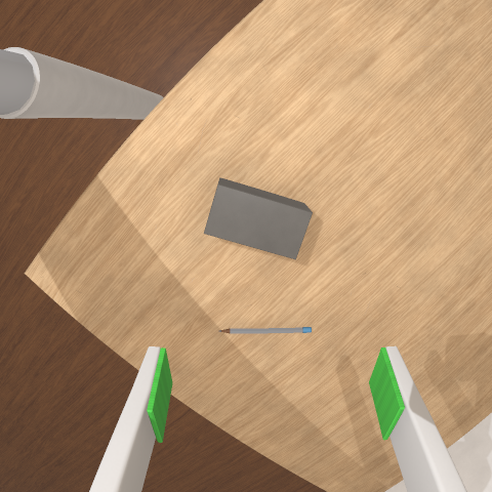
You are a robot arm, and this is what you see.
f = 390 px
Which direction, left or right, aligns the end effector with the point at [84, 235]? left
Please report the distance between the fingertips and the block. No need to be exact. approx. 28 cm
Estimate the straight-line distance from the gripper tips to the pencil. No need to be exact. approx. 37 cm
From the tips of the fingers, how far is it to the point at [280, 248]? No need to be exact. approx. 28 cm
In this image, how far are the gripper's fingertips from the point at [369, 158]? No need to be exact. approx. 36 cm
